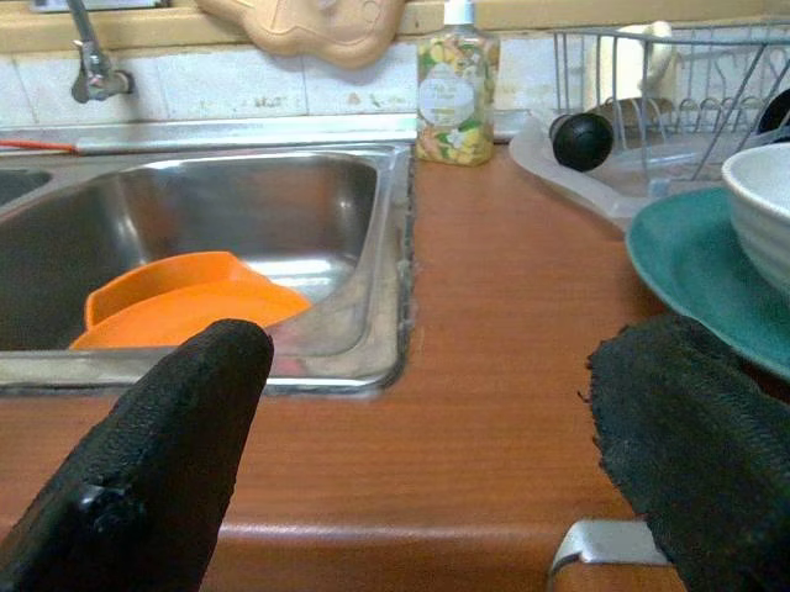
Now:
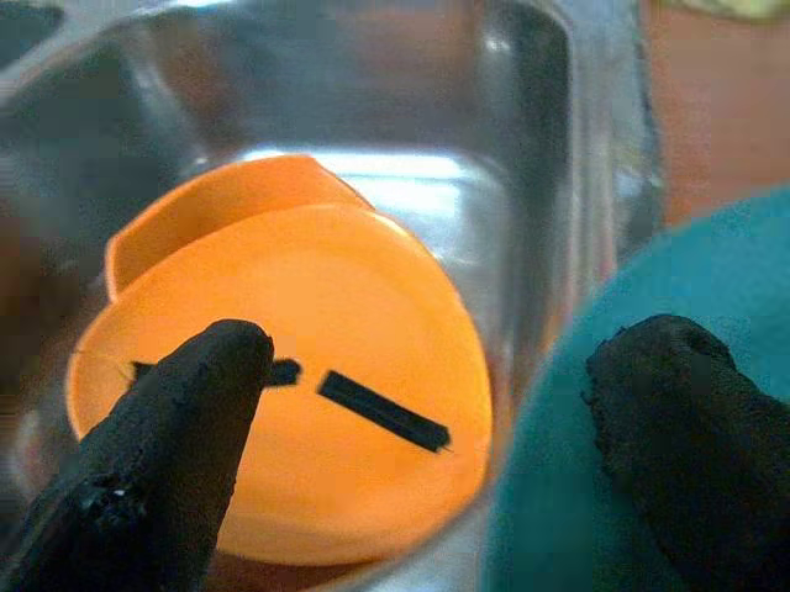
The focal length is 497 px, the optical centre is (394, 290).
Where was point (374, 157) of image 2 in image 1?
[272, 259]
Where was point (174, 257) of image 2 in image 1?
[134, 305]
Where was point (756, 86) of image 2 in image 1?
[460, 186]
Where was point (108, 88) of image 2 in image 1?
[85, 214]
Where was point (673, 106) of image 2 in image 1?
[423, 193]
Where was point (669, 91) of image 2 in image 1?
[422, 189]
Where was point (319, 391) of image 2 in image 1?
hidden
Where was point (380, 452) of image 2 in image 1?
hidden
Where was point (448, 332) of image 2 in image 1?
hidden
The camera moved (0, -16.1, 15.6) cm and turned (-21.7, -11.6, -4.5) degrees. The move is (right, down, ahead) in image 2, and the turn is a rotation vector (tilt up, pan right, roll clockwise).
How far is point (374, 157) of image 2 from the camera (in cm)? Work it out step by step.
Same point in image 1: (272, 259)
Lens distortion: small
With the camera's turn undone = (272, 259) rotated by (21.7, 11.6, 4.5) degrees = (380, 52)
Disparity in y = 52 − 157 = -105 px
Pixels from centre = 52 − 290 = -238 px
Depth = (focal length × move down − pixels from centre × move ahead) / disparity = (497 × (-16.1) − (-238) × 15.6) / (-105) = (-8001.7 − (-3712.8)) / (-105) = -4288.9 / (-105) = 40.8 cm
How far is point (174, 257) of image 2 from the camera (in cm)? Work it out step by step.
Same point in image 1: (134, 305)
Lens distortion: small
With the camera's turn undone = (134, 305) rotated by (21.7, 11.6, 4.5) degrees = (246, 99)
Disparity in y = 99 − 257 = -158 px
Pixels from centre = 99 − 290 = -191 px
Depth = (focal length × move down − pixels from centre × move ahead) / disparity = (497 × (-16.1) − (-191) × 15.6) / (-158) = (-8001.7 − (-2979.6)) / (-158) = -5022.1 / (-158) = 31.8 cm
